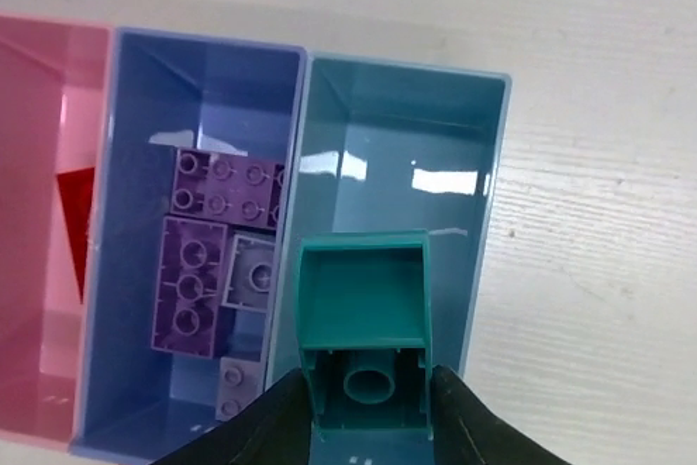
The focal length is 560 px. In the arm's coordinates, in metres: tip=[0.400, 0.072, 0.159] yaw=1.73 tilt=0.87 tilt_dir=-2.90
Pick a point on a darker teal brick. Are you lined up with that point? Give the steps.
Darker teal brick: at (363, 324)
Spot straight below the gripper: (371, 378)
Offset right in the picture: about -0.001 m
Offset up in the picture: about 0.015 m
Picture right, in the arm's axes = (cos(yaw), sin(yaw)) = (cos(1.73), sin(1.73)) = (-0.159, 0.987)
Picture up, in the arm's axes = (-sin(yaw), cos(yaw)) = (-0.987, -0.159)
Move = offset right * picture right + offset up * picture up = -0.001 * (-0.159, 0.987) + 0.015 * (-0.987, -0.159) = (-0.015, -0.003) m
Target = tip + move = (0.400, 0.072) + (-0.015, -0.003) = (0.385, 0.069) m
Distance to move = sqrt((-0.015)^2 + (-0.003)^2) = 0.015 m
Lined up (within 0.02 m)? 0.015 < 0.02, so yes
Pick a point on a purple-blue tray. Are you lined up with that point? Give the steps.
Purple-blue tray: at (135, 176)
Spot straight below the gripper: (371, 378)
Offset right in the picture: about -0.108 m
Offset up in the picture: about 0.075 m
Picture right, in the arm's axes = (cos(yaw), sin(yaw)) = (cos(1.73), sin(1.73)) = (-0.159, 0.987)
Picture up, in the arm's axes = (-sin(yaw), cos(yaw)) = (-0.987, -0.159)
Move = offset right * picture right + offset up * picture up = -0.108 * (-0.159, 0.987) + 0.075 * (-0.987, -0.159) = (-0.057, -0.119) m
Target = tip + move = (0.400, 0.072) + (-0.057, -0.119) = (0.343, -0.047) m
Distance to move = sqrt((-0.057)^2 + (-0.119)^2) = 0.132 m
Lined up (within 0.02 m)? 0.132 >= 0.02, so no
